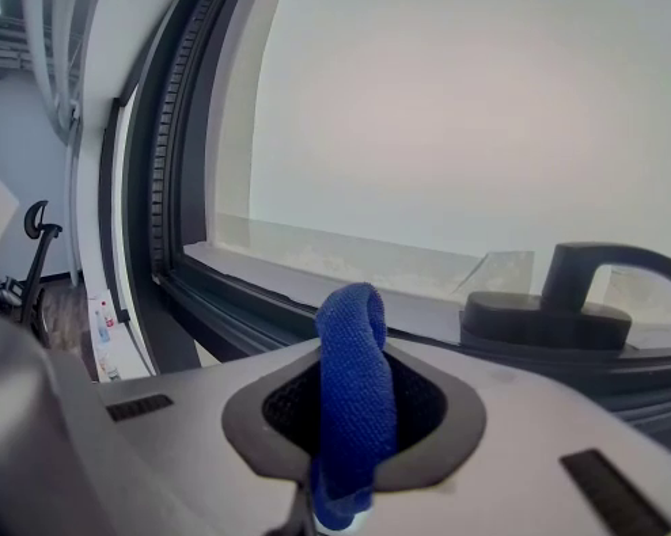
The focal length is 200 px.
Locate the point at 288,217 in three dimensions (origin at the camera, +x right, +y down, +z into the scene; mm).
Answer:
(-48, -50, 203)

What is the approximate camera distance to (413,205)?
140mm

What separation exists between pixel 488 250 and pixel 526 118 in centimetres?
9.9

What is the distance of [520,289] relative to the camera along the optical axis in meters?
0.112

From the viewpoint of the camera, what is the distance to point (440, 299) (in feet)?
0.467

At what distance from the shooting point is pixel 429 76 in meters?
0.105

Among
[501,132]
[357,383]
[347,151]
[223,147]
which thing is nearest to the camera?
[357,383]

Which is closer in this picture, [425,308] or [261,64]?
[425,308]

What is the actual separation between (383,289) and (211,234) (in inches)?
9.92

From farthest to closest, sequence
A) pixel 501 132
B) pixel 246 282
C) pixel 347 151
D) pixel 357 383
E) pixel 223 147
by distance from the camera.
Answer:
1. pixel 223 147
2. pixel 246 282
3. pixel 347 151
4. pixel 501 132
5. pixel 357 383

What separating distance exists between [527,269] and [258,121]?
29.9cm

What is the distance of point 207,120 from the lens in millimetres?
219

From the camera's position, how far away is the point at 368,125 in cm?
14.0

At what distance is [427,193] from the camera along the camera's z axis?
132mm

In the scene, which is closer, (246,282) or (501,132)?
(501,132)

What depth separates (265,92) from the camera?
0.610 ft

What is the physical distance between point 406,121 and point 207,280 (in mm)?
236

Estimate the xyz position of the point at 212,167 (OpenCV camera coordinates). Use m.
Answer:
(-0.177, -0.136, 0.249)

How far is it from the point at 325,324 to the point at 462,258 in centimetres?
10.9

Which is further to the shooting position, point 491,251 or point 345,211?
point 345,211

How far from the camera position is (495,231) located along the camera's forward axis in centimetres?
11.4

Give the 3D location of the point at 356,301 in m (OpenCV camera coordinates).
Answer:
(0.009, 0.015, 0.088)

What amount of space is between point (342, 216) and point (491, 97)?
0.494 feet
